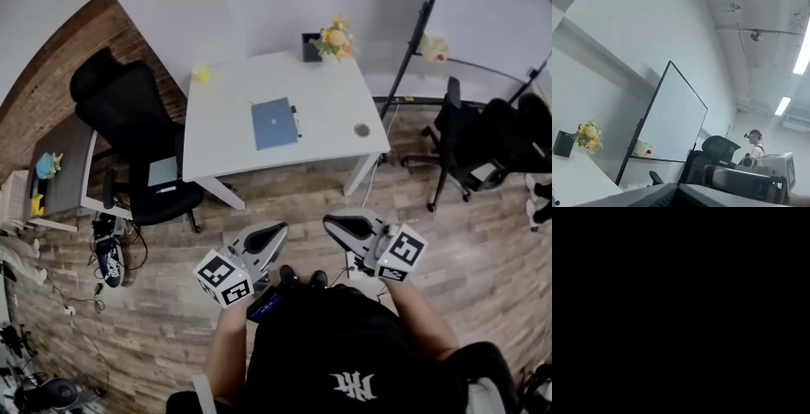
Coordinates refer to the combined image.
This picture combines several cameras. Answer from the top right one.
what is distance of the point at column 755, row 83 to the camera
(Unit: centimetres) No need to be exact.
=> Roughly 388 cm
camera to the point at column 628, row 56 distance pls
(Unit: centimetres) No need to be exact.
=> Roughly 103 cm
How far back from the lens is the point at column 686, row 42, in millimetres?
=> Roughly 1719 mm
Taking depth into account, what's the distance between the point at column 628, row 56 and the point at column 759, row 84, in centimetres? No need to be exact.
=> Roughly 393 cm
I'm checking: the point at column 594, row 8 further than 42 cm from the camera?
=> Yep
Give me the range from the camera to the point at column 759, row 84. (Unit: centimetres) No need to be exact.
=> Roughly 384 cm
